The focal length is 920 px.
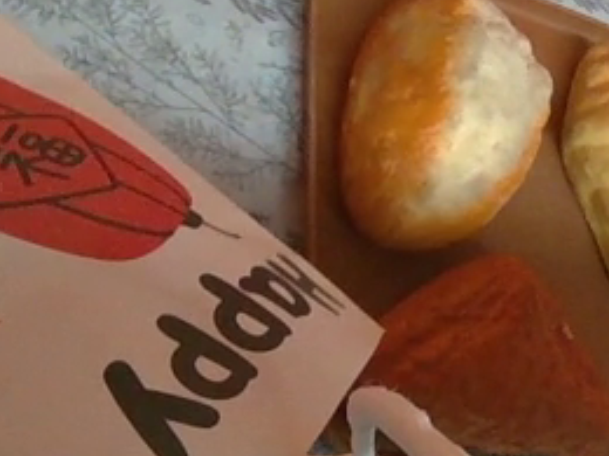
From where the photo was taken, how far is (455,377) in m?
0.372

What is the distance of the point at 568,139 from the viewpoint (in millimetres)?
481

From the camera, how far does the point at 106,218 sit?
18.2 centimetres

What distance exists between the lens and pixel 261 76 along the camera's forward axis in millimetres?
423

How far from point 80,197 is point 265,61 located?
10.01 inches

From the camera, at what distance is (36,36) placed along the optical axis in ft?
1.251

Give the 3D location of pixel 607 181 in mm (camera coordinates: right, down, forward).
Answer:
(161, -25, 468)

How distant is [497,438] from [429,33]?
0.178m

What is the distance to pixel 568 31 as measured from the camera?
526 millimetres

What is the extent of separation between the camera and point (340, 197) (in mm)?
413

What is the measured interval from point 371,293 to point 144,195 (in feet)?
0.739

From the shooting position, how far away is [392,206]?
1.289 ft

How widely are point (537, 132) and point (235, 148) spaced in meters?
0.138

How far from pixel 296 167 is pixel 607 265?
0.183 metres

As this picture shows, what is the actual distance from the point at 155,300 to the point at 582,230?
35.6cm

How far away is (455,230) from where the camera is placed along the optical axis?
1.326 ft

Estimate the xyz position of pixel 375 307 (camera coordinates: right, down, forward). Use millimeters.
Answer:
(32, 35, 403)

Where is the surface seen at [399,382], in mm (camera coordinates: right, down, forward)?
(38, 61, 365)

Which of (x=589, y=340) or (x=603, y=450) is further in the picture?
(x=589, y=340)
